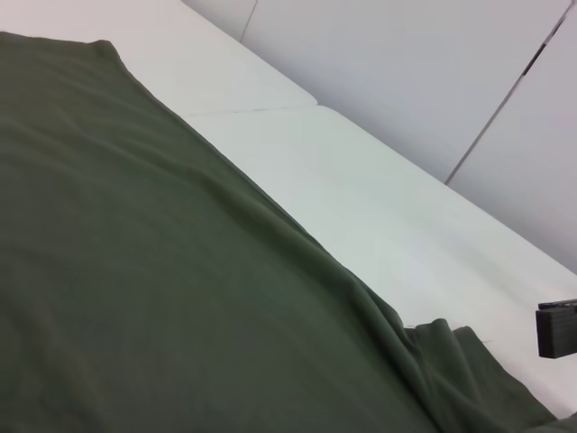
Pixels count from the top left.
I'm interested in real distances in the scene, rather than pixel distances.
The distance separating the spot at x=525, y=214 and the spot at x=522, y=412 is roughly 42.7cm.
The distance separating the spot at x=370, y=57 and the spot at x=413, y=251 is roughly 38.0cm.
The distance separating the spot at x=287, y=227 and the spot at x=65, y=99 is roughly 20.8cm.
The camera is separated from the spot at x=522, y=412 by 37.6cm.
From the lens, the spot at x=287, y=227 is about 41.6cm away.
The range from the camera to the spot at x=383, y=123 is 81.0cm.
